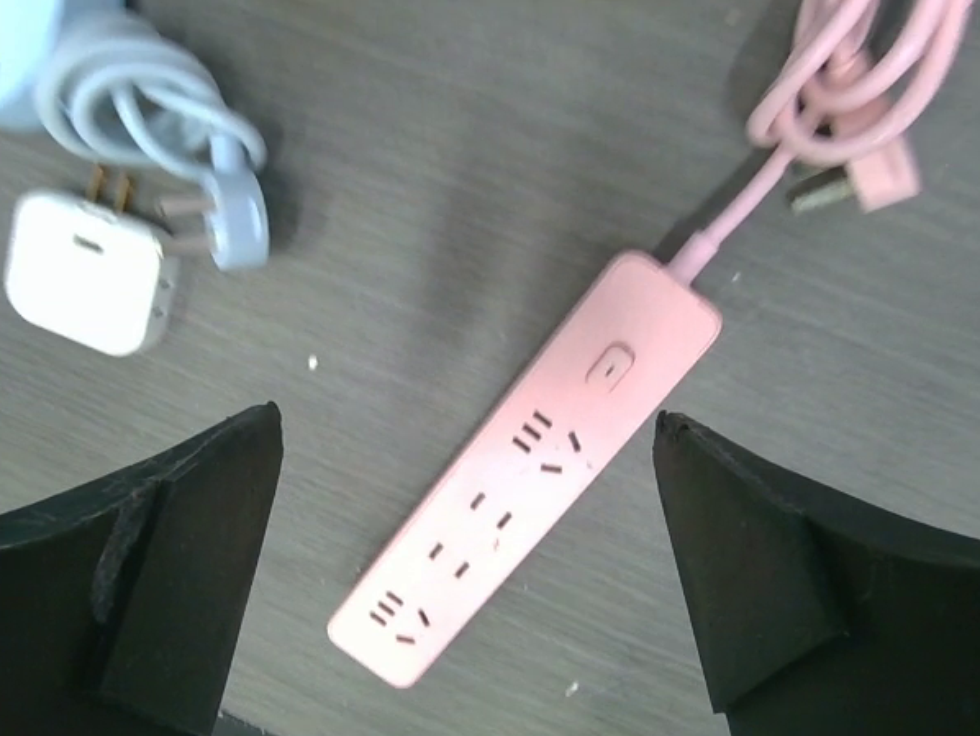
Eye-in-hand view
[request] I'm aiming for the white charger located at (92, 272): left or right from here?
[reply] left
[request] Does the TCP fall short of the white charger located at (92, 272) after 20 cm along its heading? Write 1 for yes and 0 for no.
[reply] 0
